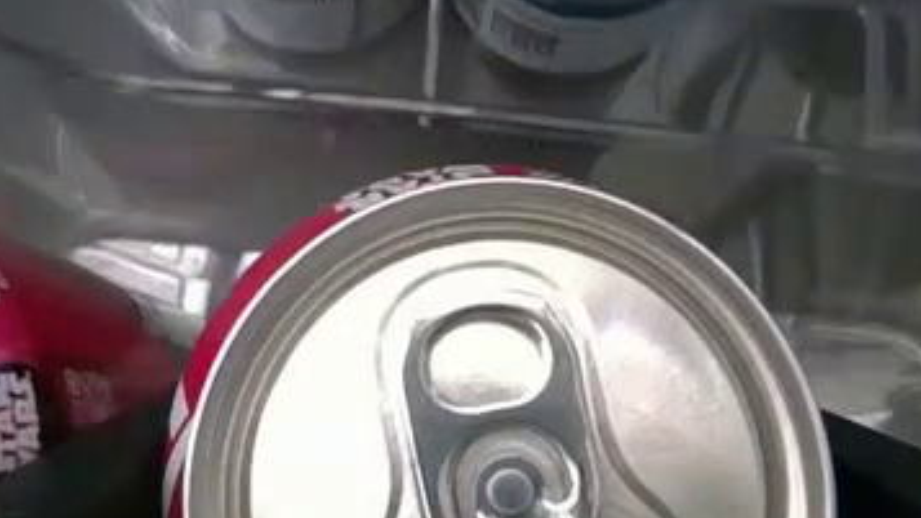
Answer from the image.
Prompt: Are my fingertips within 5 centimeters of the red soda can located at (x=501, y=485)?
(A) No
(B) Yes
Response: (B) Yes

